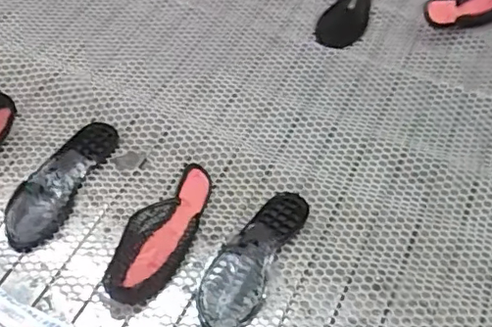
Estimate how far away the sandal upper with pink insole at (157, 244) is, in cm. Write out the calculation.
Opposite edges: (194, 164), (123, 305)
Actual size ~ 23.1 cm
Size in pixels = sqrt((194 - 123)**2 + (305 - 164)**2) = 158 px
Focal length ~ 560 px
Depth = focal length * actual size / size in pixels = 560 * 23.1 / 158 = 81.9 cm
